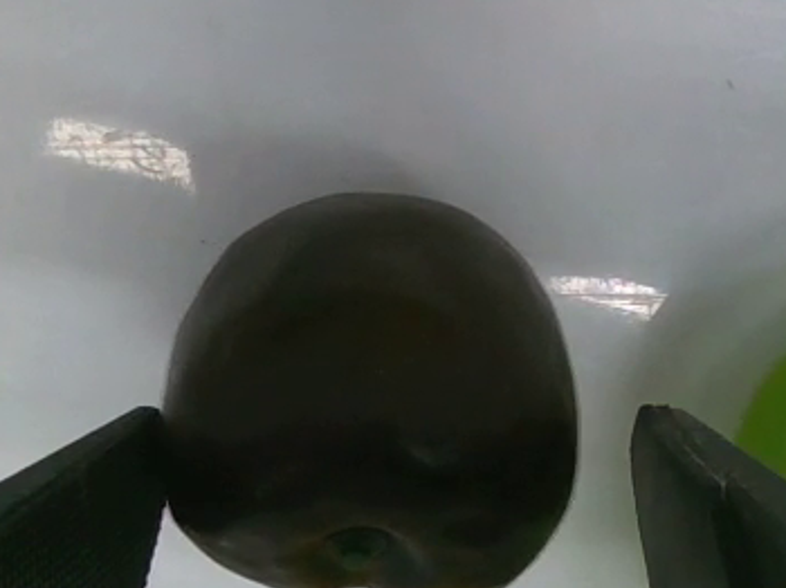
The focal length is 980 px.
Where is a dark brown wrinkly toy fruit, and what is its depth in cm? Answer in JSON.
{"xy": [369, 382], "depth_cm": 12.3}
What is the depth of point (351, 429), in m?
0.12
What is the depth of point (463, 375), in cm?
12.7
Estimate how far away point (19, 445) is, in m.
0.19
